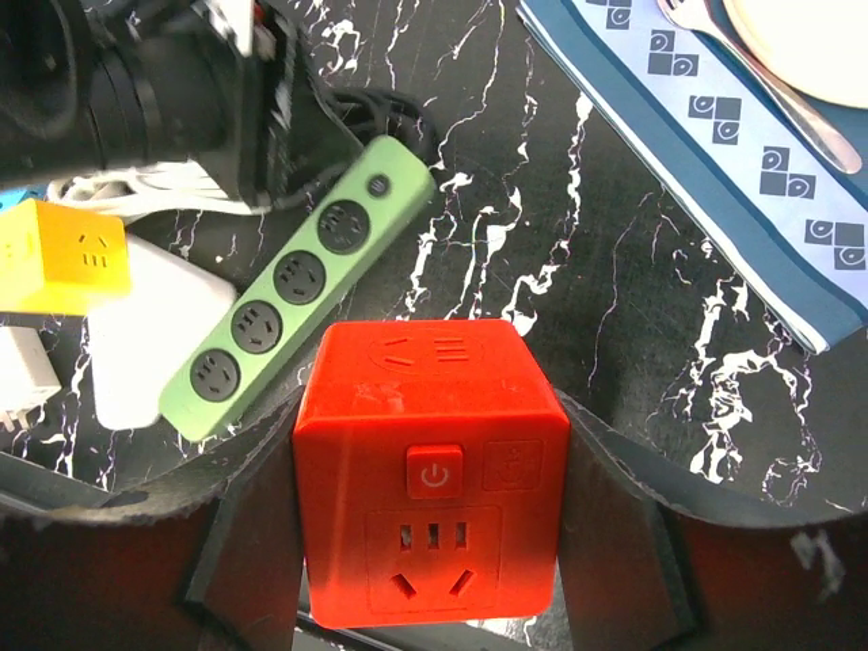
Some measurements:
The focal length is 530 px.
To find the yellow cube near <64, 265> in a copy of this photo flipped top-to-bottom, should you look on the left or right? left
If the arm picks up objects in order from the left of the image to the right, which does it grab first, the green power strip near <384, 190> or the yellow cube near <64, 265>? the yellow cube
